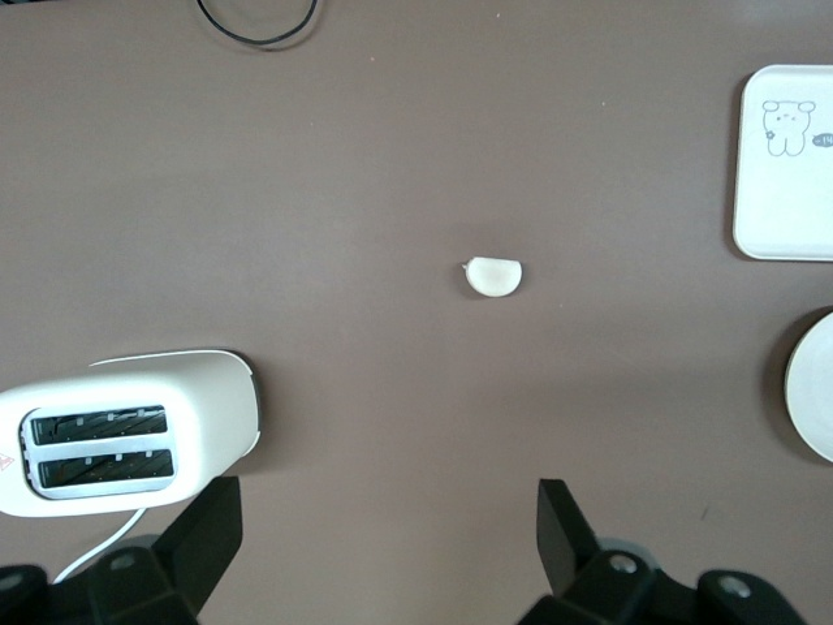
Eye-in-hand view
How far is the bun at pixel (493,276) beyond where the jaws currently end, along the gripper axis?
approximately 43.1 centimetres
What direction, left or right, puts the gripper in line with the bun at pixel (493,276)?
right
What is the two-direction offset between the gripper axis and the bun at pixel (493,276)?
9.5 centimetres to the right; 7.3 centimetres up
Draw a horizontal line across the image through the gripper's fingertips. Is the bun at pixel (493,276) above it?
yes
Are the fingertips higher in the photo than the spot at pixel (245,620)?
yes
